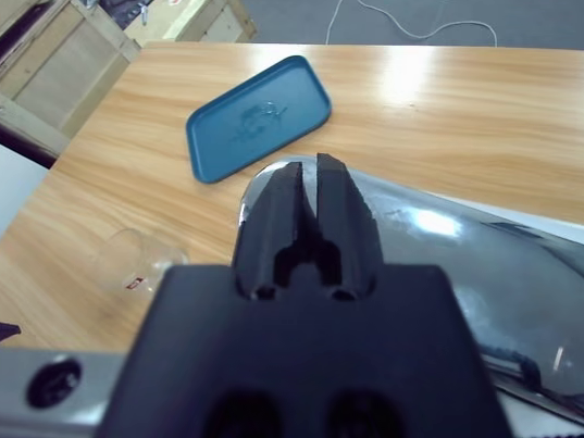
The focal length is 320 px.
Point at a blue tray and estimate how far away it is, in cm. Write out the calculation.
Position in the image: (261, 130)
Endpoints: (189, 157), (320, 82)
Span in the image = √((320 - 189)² + (157 - 82)²) = 151 px
True span ≈ 24.0 cm
Distance from the camera = focal length × true span / span in the image = 320 × 24.0 / 151 = 50.9 cm
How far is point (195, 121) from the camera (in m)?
0.567
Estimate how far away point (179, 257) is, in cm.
44.4
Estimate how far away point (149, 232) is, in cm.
48.8
